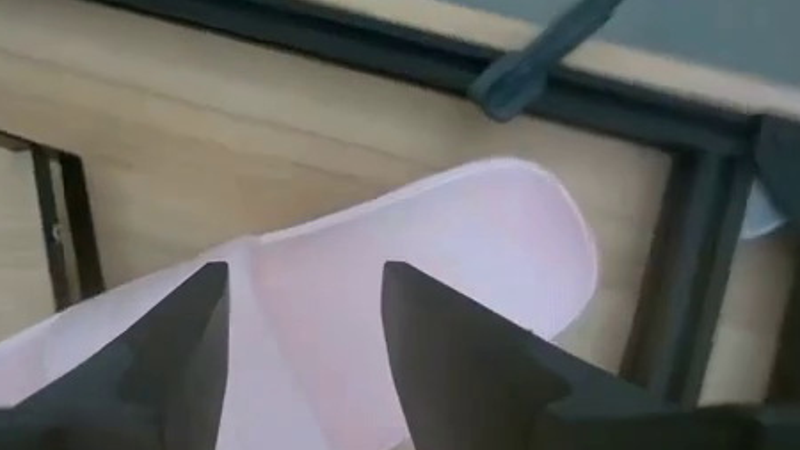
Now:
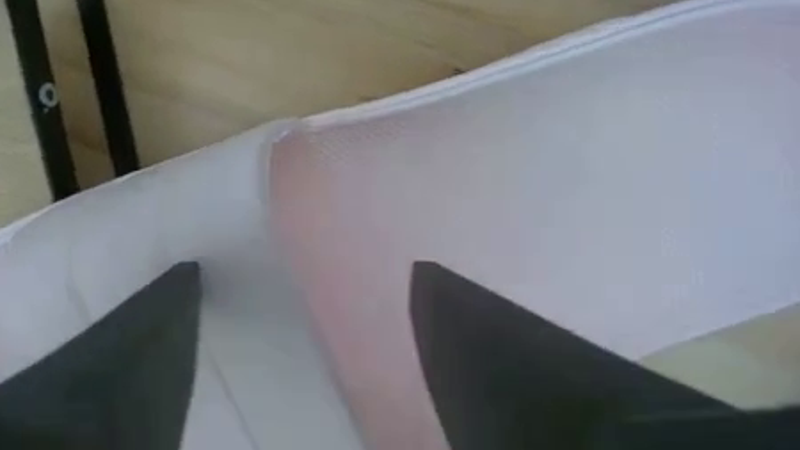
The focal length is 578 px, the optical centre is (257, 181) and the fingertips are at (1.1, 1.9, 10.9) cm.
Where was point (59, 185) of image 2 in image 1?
[62, 301]
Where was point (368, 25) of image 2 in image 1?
[271, 184]
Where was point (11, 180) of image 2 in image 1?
[17, 303]
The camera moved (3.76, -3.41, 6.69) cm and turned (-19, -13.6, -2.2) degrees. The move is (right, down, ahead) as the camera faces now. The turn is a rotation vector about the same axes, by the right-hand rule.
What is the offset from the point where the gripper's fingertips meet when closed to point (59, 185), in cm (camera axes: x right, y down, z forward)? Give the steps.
In image 1: (62, 301)
Lens distortion: small
With the camera's turn undone = (62, 301) rotated by (19, 13.6, 2.2) degrees = (208, 101)
Parallax in x = 208 − 59 = 149 px
Pixels from centre = 208 − 257 = -49 px
Depth = (focal length × move right − pixels from centre × move ahead) / parallax = (578 × 3.76 − (-49) × 6.69) / 149 = (2173.28 − (-327.81)) / 149 = 2501.09 / 149 = 16.8 cm
Right of the camera = (x − centre x) × depth / focal length = (59 − 257) × 16.8 / 578 = -5.8 cm
Down from the camera = (y − centre y) × depth / focal length = (185 − 181) × 16.8 / 578 = 0.1 cm
From the fingertips = (right, down, depth) − fingertips = (-5.8, 0.1, 16.8) − (1.1, 1.9, 10.9) = (-6.9, -1.8, 5.9) cm
Between the fingers? no
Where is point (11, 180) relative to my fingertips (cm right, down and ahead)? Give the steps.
In image 1: (17, 303)
Lens distortion: small
With the camera's turn undone = (17, 303) rotated by (19, 13.6, 2.2) degrees = (168, 101)
Parallax in x = 168 − 11 = 157 px
Pixels from centre = 168 − 257 = -89 px
Depth = (focal length × move right − pixels from centre × move ahead) / parallax = (578 × 3.76 − (-89) × 6.69) / 157 = (2173.28 − (-595.41)) / 157 = 2768.69 / 157 = 17.6 cm
Right of the camera = (x − centre x) × depth / focal length = (11 − 257) × 17.6 / 578 = -7.5 cm
Down from the camera = (y − centre y) × depth / focal length = (180 − 181) × 17.6 / 578 = 0.0 cm
From the fingertips = (right, down, depth) − fingertips = (-7.5, 0.0, 17.6) − (1.1, 1.9, 10.9) = (-8.6, -1.9, 6.7) cm
Between the fingers? no
